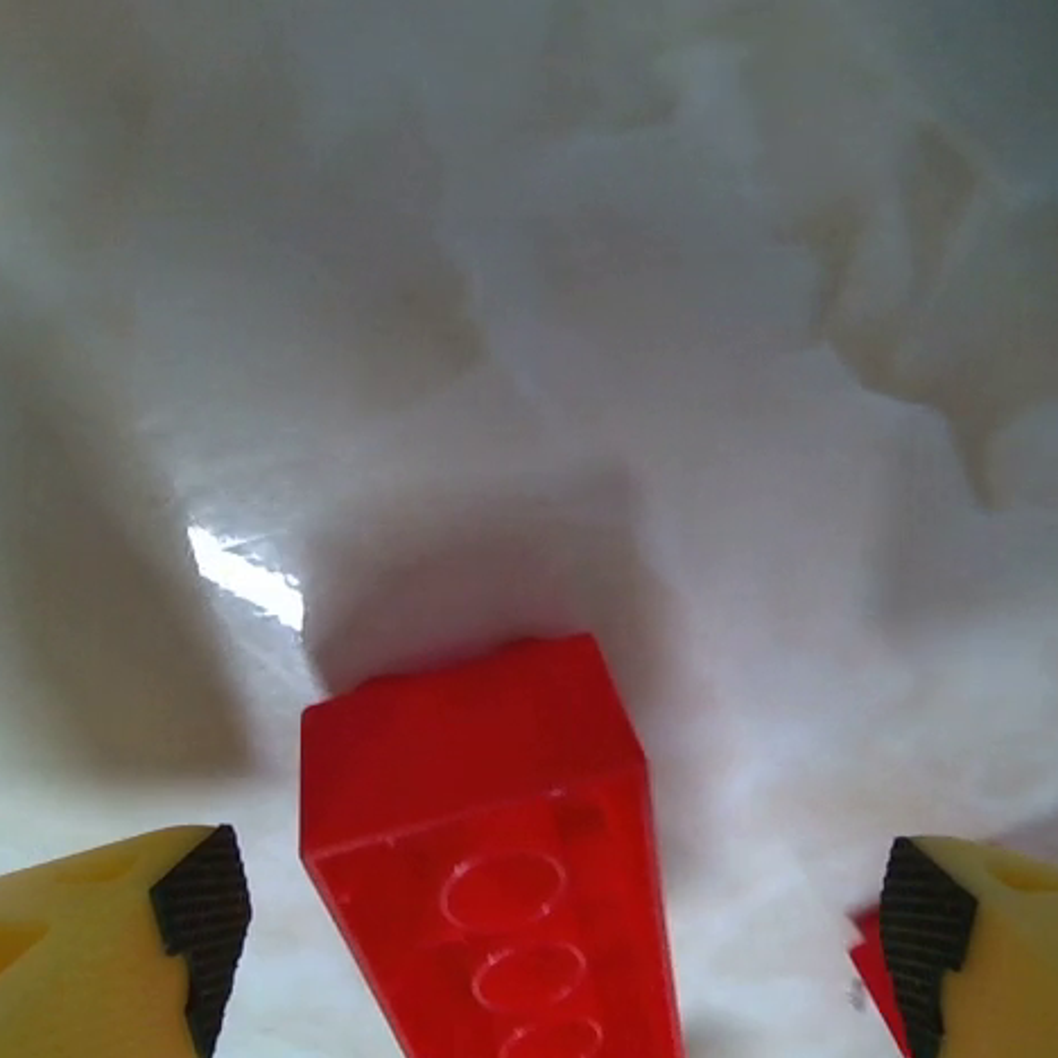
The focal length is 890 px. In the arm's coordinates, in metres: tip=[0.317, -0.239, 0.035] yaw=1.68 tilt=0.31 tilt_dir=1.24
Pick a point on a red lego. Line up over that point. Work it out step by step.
Red lego: at (496, 871)
Where the gripper would land: (564, 874)
Gap right in the image ≈ -0.007 m
Gap up in the image ≈ 0.007 m
Image right, in the arm's axes = (cos(yaw), sin(yaw)) = (cos(1.68), sin(1.68)) = (-0.109, 0.994)
Image up, in the arm's axes = (-sin(yaw), cos(yaw)) = (-0.994, -0.109)
Move = gap right · image right + gap up · image up = -0.007 · (-0.109, 0.994) + 0.007 · (-0.994, -0.109) = (-0.006, -0.008) m
Goal = tip + move = (0.317, -0.239) + (-0.006, -0.008) = (0.311, -0.247) m
Distance to move = √((-0.006)² + (-0.008)²) = 0.010 m
Lined up before moving (within 0.02 m)? 0.010 < 0.02, so yes
